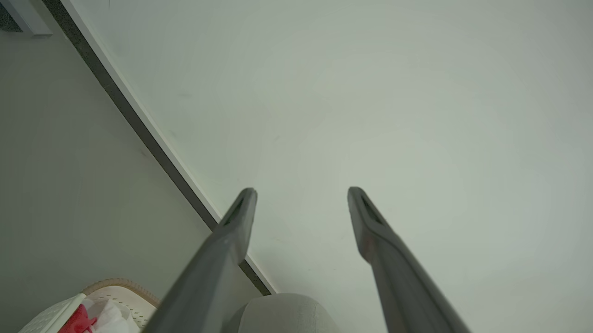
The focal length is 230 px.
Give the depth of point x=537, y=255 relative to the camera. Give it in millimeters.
833 millimeters

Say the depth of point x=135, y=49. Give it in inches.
21.3 inches

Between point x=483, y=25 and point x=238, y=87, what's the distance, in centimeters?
60.7 centimeters

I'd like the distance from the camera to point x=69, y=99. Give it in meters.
0.504 meters

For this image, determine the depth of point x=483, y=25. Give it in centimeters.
50.0 centimeters

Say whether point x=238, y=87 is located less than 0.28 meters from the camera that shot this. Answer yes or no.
no

